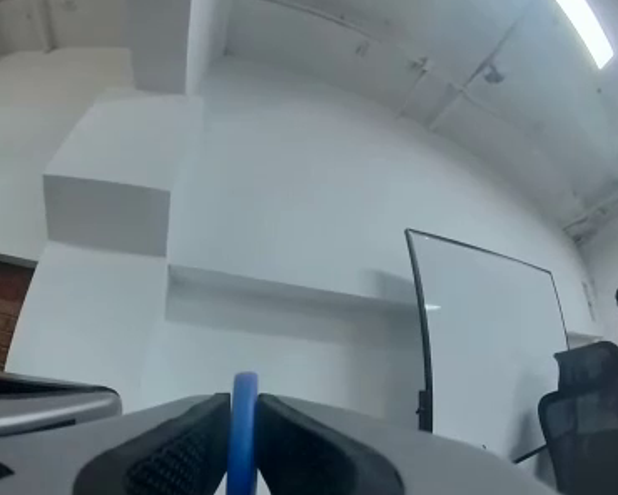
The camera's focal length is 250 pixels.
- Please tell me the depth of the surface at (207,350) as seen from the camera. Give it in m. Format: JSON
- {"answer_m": 0.737}
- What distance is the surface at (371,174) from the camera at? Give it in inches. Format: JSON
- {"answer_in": 52.3}
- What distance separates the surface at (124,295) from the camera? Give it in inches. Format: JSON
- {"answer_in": 21.8}
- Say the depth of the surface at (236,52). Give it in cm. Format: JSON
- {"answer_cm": 147.6}
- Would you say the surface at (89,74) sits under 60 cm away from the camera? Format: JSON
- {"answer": false}
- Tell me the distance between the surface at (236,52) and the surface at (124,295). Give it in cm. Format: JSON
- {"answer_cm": 174.7}
